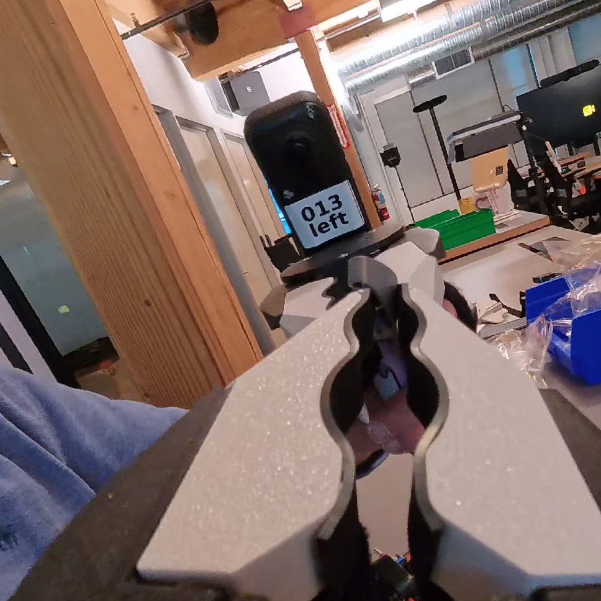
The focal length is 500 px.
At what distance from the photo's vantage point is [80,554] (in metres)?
0.07

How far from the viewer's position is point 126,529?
71mm

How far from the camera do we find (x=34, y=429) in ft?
1.34

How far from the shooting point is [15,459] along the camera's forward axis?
0.38 metres

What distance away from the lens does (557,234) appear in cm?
169.3

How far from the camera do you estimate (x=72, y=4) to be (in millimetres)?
861

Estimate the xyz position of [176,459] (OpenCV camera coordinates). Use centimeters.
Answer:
(-1.8, 2.6, 8.2)

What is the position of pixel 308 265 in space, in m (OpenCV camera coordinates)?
(0.008, -0.017, 0.276)

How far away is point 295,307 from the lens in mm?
221

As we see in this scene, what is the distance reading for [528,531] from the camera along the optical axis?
62 mm

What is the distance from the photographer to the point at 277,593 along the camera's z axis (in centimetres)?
6.5
